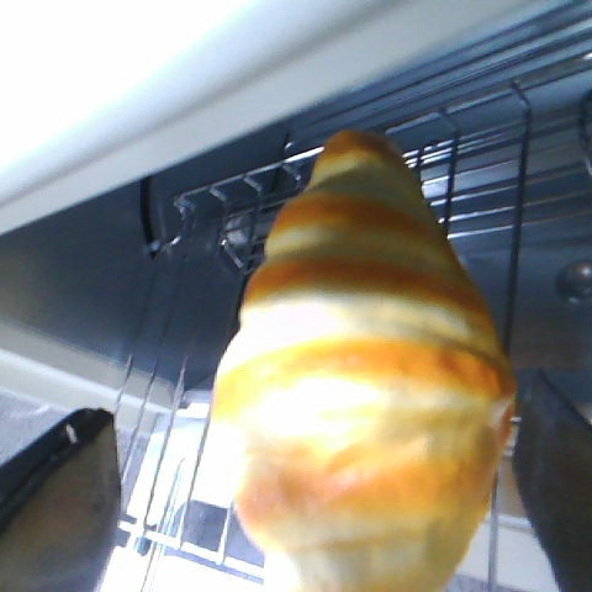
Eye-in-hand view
The lateral offset of the bread from the gripper fingertips is 0.4 inches to the right.
Ignoring sideways offset, the bread is ahead of the fingertips along the approach axis by 0.4 inches.
